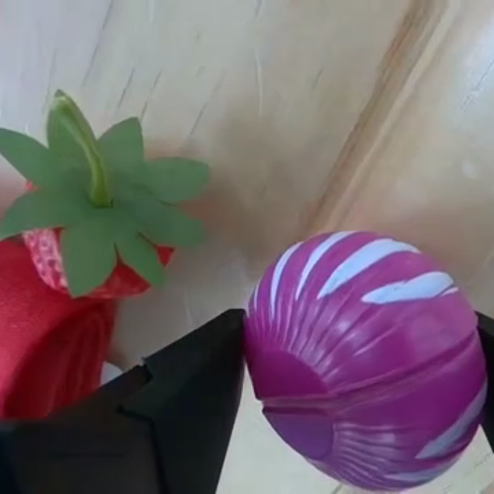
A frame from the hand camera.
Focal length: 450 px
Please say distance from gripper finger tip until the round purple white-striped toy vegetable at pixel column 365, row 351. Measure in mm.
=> 30 millimeters
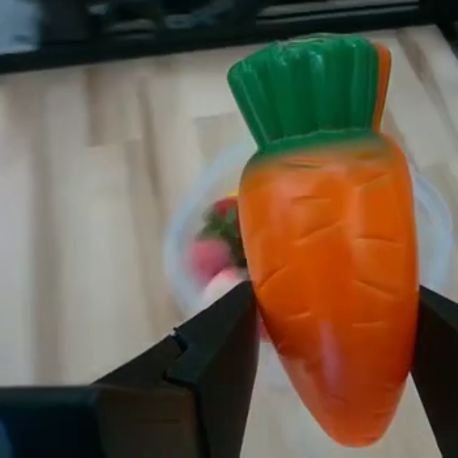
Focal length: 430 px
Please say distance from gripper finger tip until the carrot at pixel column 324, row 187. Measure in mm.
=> 38 millimeters
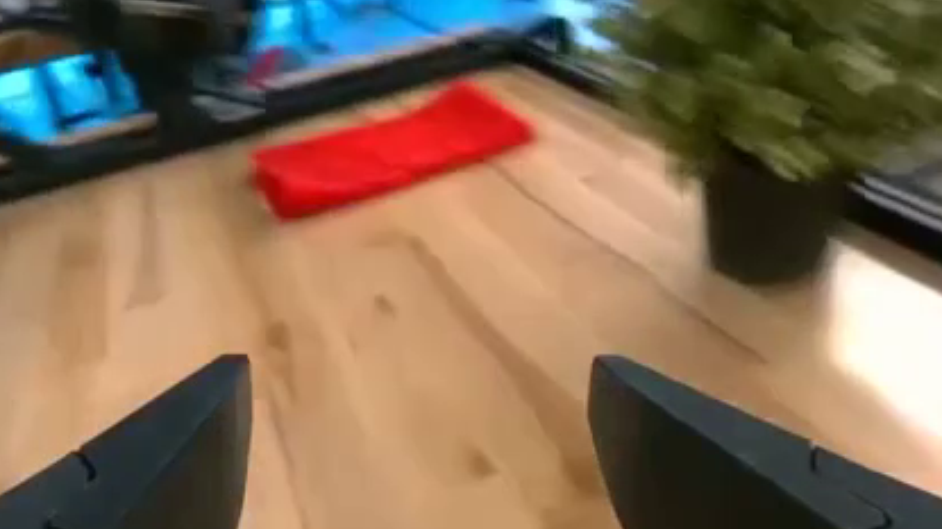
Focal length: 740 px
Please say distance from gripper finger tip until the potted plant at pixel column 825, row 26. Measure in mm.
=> 268 millimeters
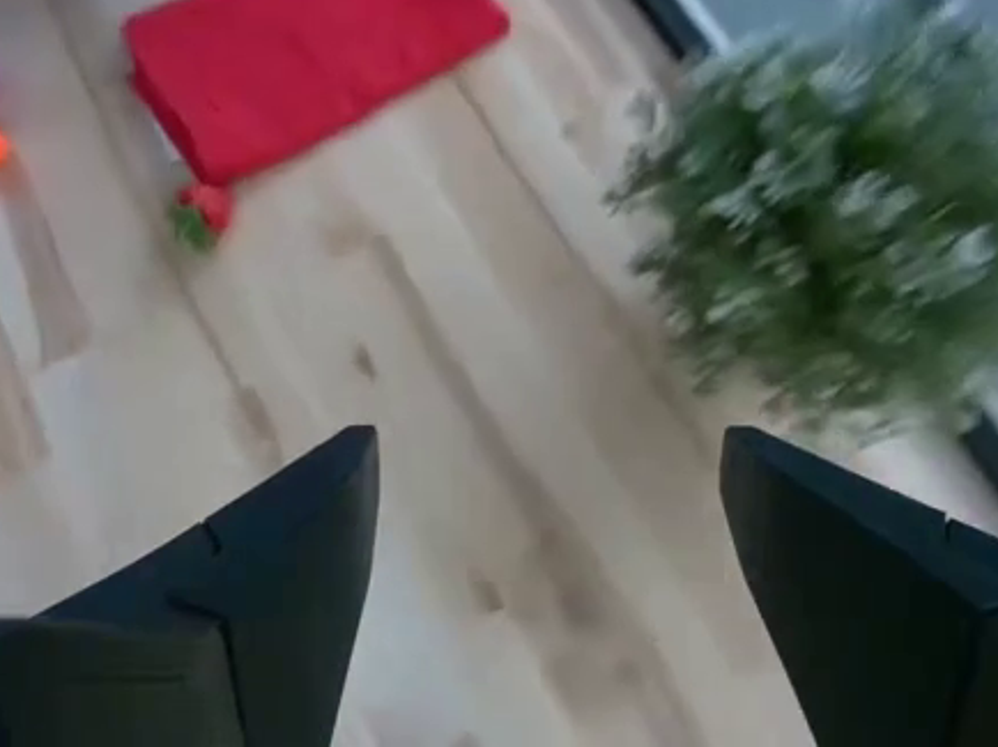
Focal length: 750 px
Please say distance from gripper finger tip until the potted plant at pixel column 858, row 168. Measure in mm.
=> 202 millimeters
